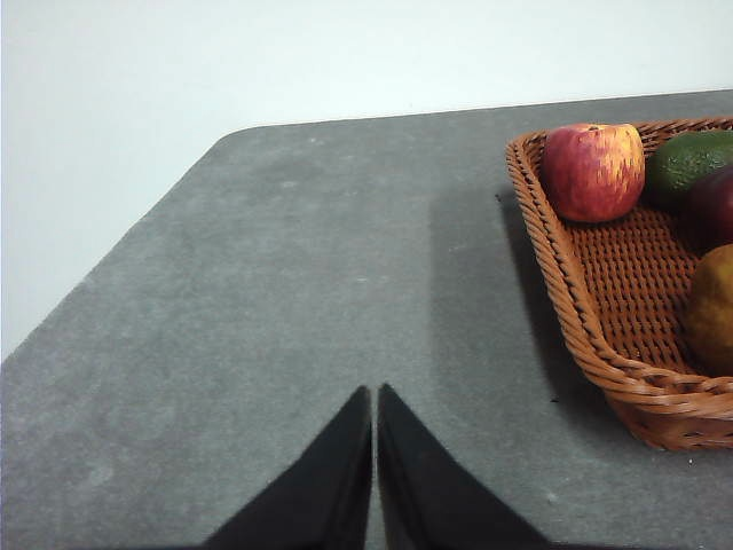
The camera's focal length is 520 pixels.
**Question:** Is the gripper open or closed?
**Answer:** Closed, or very nearly closed

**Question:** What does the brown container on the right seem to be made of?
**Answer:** It seems to be made of woven wicker.

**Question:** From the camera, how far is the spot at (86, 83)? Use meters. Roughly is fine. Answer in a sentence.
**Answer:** Looking through the camera, the spot at (86, 83) is about 0.72 m away.

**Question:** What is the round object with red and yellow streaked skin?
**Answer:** An apple

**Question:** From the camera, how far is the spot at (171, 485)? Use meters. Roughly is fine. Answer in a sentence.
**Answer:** Measured from the camera, the spot at (171, 485) is 0.24 m away.

